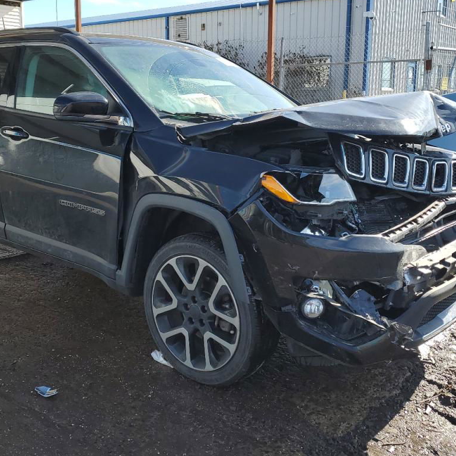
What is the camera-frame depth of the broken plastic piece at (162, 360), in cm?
332.2
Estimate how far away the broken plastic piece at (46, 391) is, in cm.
298.2
